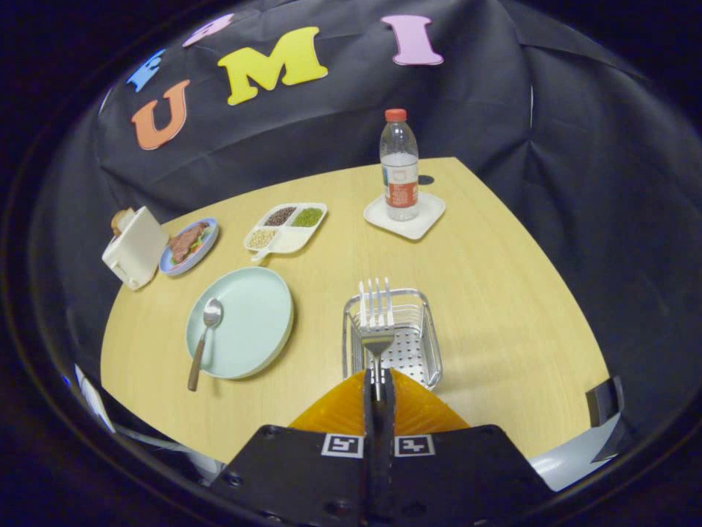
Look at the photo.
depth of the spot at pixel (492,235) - 357 millimetres
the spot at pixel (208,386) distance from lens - 253 millimetres
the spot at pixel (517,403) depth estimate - 161 millimetres
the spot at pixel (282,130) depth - 677 millimetres
